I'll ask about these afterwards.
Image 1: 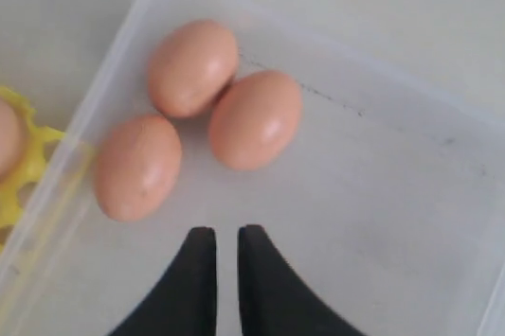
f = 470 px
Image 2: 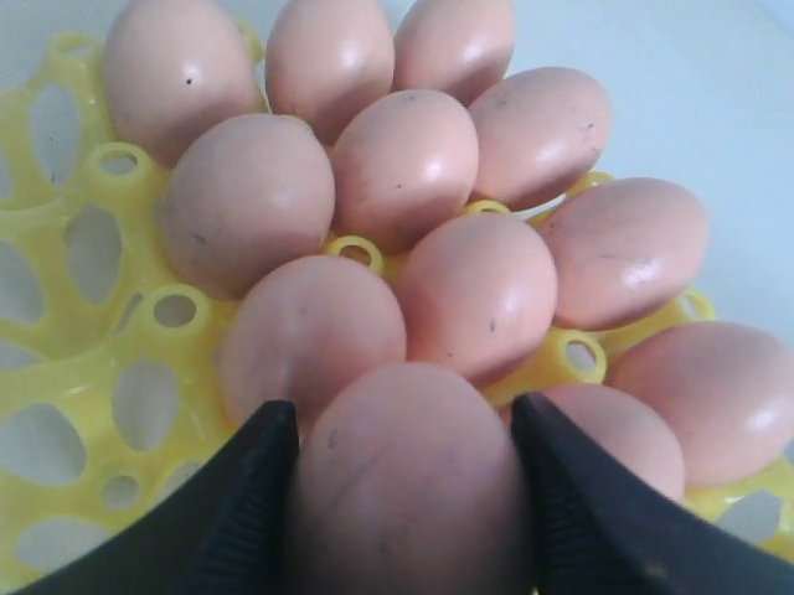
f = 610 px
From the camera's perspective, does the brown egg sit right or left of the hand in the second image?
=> Right.
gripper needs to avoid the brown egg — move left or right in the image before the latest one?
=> Right.
